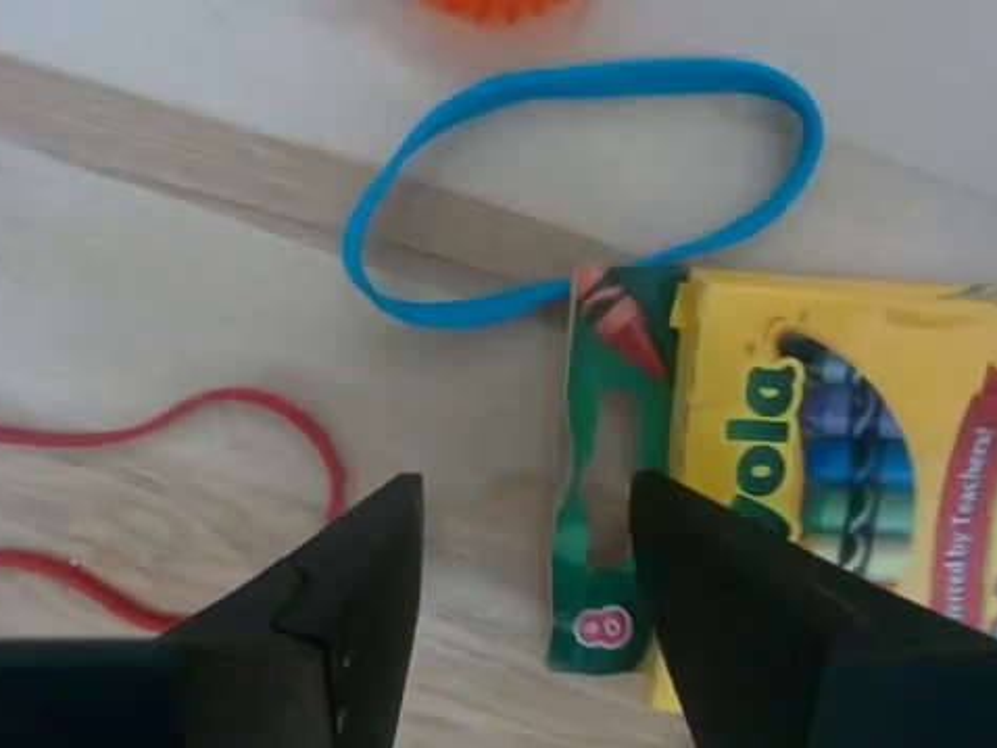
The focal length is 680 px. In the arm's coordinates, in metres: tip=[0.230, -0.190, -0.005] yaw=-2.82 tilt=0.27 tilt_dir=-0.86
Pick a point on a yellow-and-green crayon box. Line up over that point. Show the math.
Yellow-and-green crayon box: pixel (902, 413)
Going straight down, the gripper lands at: (537, 485)
Error right in the picture ≈ 0.056 m
Error up in the picture ≈ 0.015 m
Picture right, in the arm's axes = (cos(yaw), sin(yaw)) = (cos(-2.82), sin(-2.82)) = (-0.949, -0.316)
Picture up, in the arm's axes = (-sin(yaw), cos(yaw)) = (0.316, -0.949)
Move = error right * picture right + error up * picture up = 0.056 * (-0.949, -0.316) + 0.015 * (0.316, -0.949) = (-0.048, -0.032) m
Goal = tip + move = (0.230, -0.190) + (-0.048, -0.032) = (0.182, -0.222) m
Distance to move = sqrt((-0.048)^2 + (-0.032)^2) = 0.058 m
Already lined up (within 0.02 m)? 0.058 >= 0.02, so no
